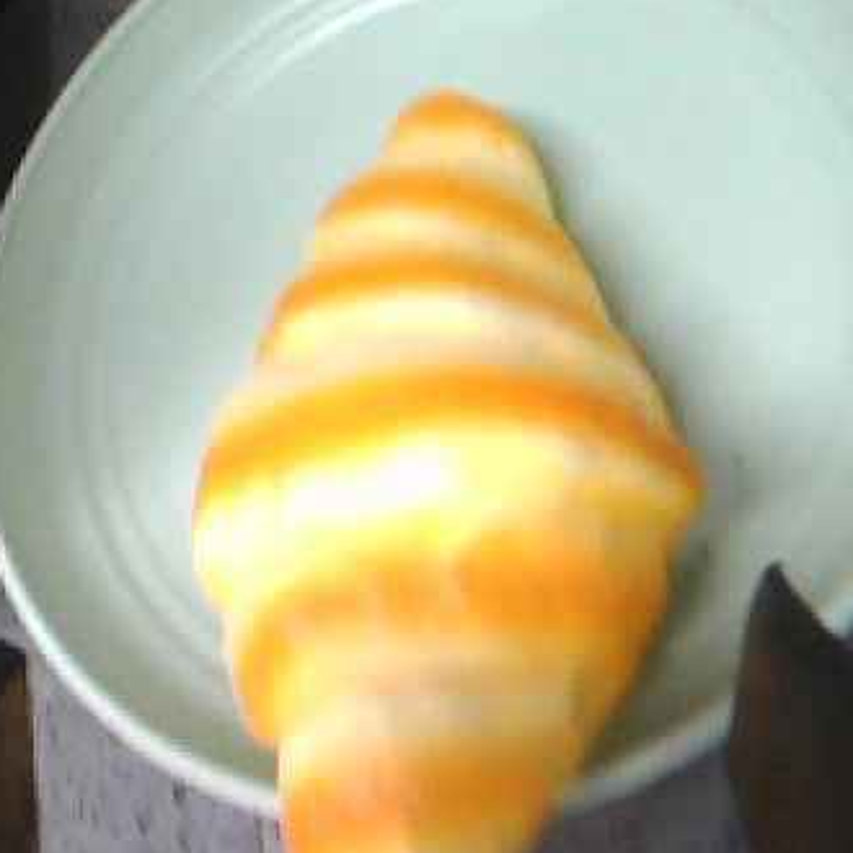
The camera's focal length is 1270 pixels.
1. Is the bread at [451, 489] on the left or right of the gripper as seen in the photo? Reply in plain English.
Horizontally, the bread at [451, 489] is offset from the gripper to the right.
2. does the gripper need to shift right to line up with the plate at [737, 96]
Yep
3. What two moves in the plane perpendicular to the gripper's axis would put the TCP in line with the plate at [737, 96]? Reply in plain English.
The alignment correction needed for the plate at [737, 96] in the end effector's frame is 7.1 cm right and 3.4 cm up.
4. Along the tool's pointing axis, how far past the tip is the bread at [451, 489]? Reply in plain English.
Ignoring sideways offset, the bread at [451, 489] is ahead of the fingertips along the approach axis by 6.5 cm.
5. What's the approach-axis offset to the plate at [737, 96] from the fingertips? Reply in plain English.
The axial distance from the jaws to the plate at [737, 96] is 15.4 cm.
